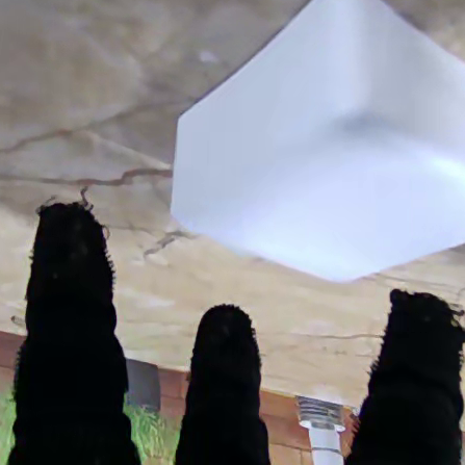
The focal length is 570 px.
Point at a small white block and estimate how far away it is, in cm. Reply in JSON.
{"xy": [354, 150], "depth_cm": 9.9}
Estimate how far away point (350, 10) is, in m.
0.10
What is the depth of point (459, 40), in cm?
11.2
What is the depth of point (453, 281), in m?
0.22
